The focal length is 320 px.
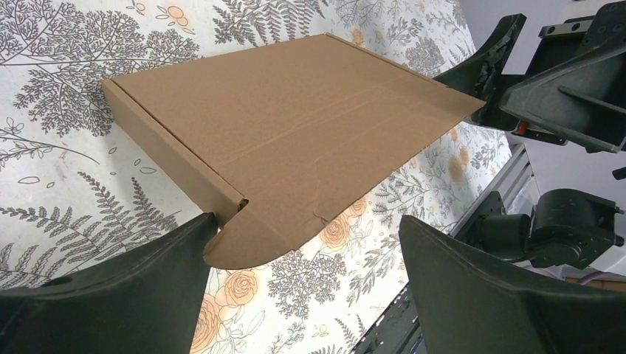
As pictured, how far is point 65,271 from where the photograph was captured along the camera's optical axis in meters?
0.176

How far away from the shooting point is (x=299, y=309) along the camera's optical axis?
268mm

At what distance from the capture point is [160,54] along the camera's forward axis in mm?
229

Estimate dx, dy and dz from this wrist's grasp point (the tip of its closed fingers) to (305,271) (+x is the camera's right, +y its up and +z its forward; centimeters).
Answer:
(-0.6, -6.1, 12.8)

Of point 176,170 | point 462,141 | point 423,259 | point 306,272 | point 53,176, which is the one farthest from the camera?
point 462,141

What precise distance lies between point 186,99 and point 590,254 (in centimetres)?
44.2

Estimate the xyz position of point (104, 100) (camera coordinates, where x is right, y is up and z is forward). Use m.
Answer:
(-0.135, 0.051, 0.201)

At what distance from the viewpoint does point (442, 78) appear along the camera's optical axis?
10.78 inches

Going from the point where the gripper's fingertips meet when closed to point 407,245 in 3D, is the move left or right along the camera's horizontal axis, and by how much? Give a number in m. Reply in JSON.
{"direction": "right", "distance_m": 0.043}

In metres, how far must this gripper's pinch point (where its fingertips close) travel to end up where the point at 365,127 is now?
0.067

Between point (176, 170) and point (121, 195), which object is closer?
point (176, 170)

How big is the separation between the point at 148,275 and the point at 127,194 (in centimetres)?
13.8

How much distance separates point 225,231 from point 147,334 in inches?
1.81

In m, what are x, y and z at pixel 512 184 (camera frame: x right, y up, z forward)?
(0.378, -0.008, 0.602)

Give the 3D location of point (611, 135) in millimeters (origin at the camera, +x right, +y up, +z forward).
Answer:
(186, 28, 197)

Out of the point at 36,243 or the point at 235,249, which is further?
the point at 36,243

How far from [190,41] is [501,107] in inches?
8.86

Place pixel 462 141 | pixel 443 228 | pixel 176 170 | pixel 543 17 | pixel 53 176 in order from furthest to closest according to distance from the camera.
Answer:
pixel 543 17 → pixel 462 141 → pixel 443 228 → pixel 53 176 → pixel 176 170

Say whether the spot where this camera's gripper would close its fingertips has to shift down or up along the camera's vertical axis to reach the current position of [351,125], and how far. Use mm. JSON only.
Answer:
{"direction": "up", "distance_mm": 50}

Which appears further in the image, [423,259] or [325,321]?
[325,321]

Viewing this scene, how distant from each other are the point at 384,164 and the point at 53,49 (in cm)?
20.7

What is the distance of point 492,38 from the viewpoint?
28.6 centimetres

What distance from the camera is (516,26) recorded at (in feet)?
0.906

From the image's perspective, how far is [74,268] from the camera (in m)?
0.179

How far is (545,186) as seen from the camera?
2.229 feet

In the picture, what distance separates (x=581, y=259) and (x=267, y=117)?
406 mm

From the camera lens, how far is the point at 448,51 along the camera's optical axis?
521mm
